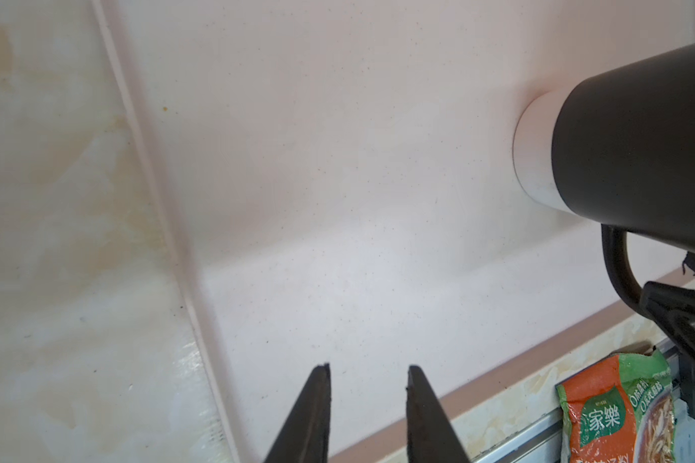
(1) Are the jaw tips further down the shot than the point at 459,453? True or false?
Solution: False
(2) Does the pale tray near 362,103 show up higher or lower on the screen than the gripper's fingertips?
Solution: Higher
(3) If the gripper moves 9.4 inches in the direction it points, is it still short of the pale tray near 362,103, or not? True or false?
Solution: False
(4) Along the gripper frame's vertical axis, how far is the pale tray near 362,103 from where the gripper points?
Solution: 1.9 inches up
